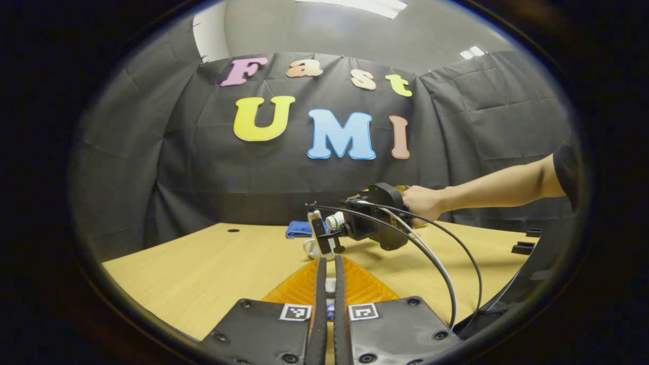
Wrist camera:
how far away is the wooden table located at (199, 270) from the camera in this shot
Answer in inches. 10.3 in from the camera.
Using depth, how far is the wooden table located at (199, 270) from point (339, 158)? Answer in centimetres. 81.7 cm or so.
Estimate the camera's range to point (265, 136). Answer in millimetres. It's 833 mm away.
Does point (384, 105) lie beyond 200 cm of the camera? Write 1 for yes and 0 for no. 0
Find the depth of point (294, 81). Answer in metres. I'd say 0.920 m.
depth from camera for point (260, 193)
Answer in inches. Point (260, 193) sits about 31.8 in away.
